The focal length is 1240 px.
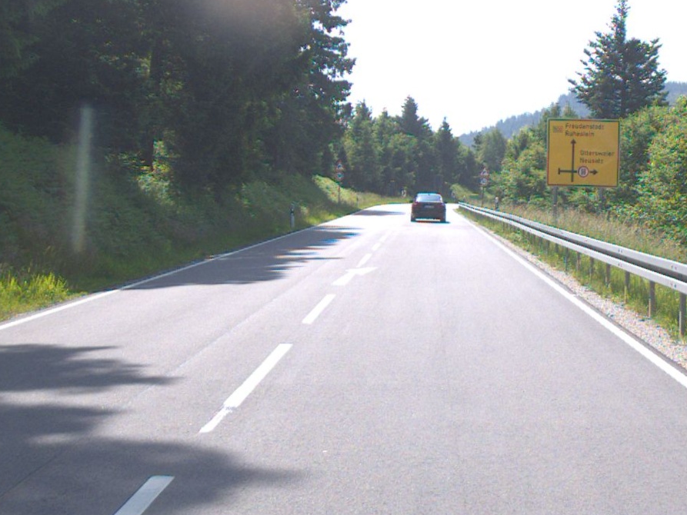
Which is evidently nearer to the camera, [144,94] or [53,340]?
[53,340]

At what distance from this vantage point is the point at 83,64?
35605mm

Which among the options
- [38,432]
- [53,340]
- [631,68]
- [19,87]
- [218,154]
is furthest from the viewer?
[631,68]

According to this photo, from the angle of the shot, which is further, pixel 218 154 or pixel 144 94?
pixel 218 154

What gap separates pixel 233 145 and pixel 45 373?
130 ft

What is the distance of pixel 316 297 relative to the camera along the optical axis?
1775 centimetres

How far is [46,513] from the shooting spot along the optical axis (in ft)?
20.0

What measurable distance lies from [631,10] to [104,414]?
67.1 metres

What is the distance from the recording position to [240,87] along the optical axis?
158 feet

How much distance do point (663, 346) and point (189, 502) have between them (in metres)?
7.36

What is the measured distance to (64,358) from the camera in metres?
11.9

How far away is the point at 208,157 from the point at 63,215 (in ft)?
62.4

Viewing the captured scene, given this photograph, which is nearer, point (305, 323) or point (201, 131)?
point (305, 323)

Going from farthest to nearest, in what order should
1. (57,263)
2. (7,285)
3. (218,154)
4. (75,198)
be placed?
(218,154) → (75,198) → (57,263) → (7,285)

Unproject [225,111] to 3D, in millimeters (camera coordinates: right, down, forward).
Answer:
(-4192, -5045, 45051)

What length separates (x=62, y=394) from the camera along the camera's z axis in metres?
9.67

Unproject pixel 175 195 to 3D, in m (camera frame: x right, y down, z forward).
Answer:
(-5.64, -2.03, 42.81)

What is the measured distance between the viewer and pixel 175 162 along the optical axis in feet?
153

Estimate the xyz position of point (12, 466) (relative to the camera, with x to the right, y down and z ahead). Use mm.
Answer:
(-1808, 1094, 7105)

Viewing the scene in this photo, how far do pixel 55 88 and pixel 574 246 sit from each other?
1885 cm

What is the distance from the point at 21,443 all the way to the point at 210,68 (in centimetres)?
3784

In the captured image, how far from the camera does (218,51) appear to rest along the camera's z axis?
44.4 meters

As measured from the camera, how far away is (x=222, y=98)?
151 feet
